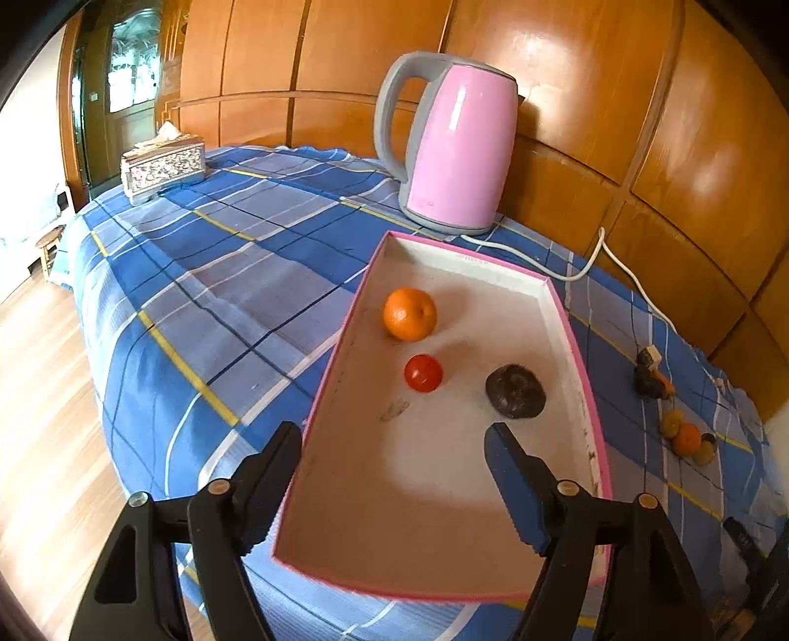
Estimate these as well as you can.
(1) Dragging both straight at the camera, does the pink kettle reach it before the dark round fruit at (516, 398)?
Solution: no
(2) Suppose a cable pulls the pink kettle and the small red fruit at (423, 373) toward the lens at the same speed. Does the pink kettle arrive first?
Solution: no
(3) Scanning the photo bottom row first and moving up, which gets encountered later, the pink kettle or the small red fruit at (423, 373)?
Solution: the pink kettle
